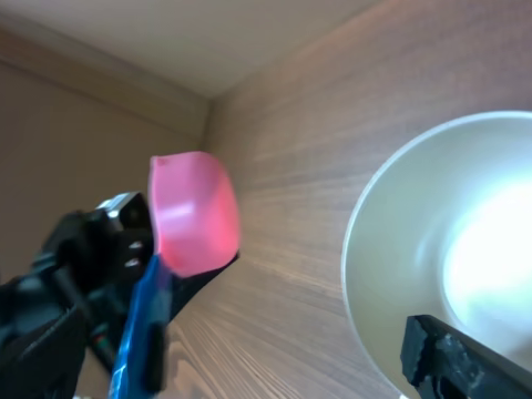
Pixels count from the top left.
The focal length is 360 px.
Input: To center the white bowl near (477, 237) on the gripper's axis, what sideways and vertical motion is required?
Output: It's 159 mm right and 58 mm down.
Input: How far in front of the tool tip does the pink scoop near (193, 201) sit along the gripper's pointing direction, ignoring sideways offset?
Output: About 96 mm, forward only.
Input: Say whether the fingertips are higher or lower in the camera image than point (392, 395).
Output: In the camera image, the fingertips appear higher than point (392, 395).
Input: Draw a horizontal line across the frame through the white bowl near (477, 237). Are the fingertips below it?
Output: Yes.
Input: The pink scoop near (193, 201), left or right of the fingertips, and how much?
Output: About 30 mm left.
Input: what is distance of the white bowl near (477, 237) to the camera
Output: Roughly 251 mm.
